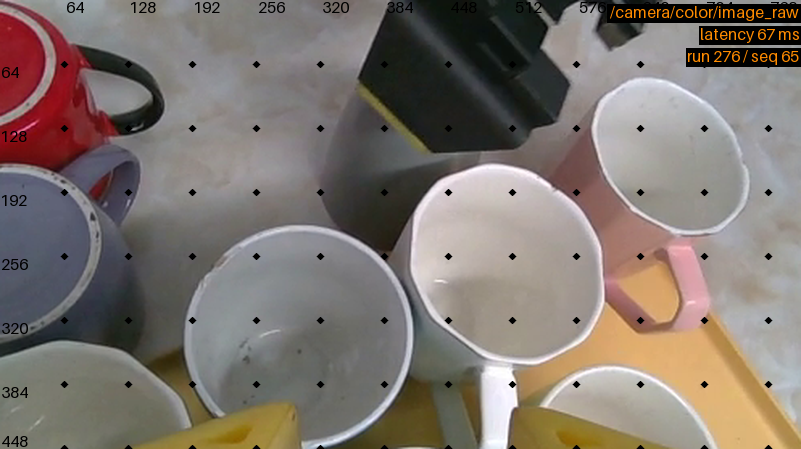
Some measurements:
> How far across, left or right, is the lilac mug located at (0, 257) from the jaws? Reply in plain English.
To line the gripper up with the lilac mug located at (0, 257), it needs to move 15 centimeters left.
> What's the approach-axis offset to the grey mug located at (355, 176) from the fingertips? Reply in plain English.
The along-axis distance from the fingertips to the grey mug located at (355, 176) works out to 22 centimeters.
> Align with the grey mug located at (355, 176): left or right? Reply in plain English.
To grasp the grey mug located at (355, 176), the jaws have to slide left.
